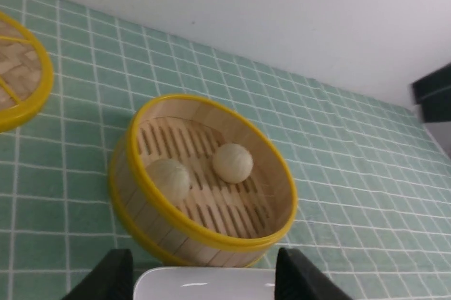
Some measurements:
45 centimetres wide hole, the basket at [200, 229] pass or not Yep.
